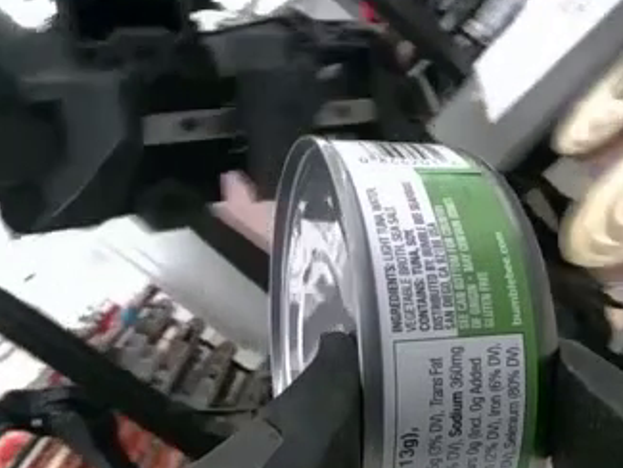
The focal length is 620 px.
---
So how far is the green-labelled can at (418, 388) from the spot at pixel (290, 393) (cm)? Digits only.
2.1
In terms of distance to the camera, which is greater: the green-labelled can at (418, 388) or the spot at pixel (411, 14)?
spot at pixel (411, 14)
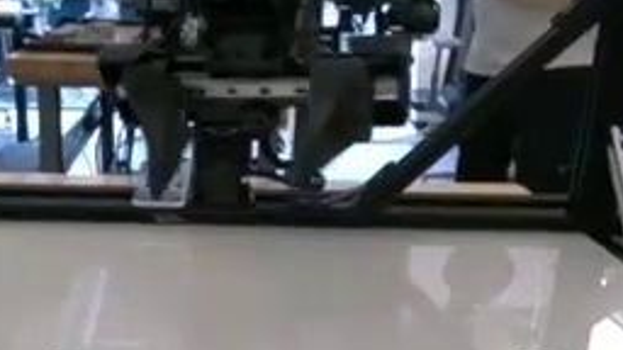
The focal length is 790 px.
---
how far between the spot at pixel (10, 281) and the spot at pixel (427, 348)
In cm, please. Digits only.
30.8
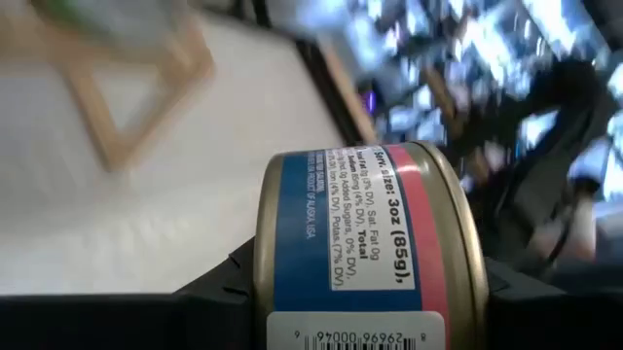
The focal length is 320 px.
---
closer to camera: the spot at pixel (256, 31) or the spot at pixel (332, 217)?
spot at pixel (332, 217)
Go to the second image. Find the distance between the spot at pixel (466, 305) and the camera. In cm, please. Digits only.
58.5
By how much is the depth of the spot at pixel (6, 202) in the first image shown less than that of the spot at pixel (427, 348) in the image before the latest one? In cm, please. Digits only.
32.1
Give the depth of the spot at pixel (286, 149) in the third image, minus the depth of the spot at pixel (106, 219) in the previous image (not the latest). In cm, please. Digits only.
-17.1
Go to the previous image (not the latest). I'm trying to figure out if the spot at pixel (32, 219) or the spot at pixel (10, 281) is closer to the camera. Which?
spot at pixel (10, 281)
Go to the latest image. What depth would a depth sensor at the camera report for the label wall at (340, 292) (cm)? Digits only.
5.9
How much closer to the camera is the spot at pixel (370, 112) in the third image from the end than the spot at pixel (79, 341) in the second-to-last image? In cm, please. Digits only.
24.5
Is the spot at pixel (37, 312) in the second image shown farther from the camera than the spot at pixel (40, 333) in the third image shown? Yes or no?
Yes.
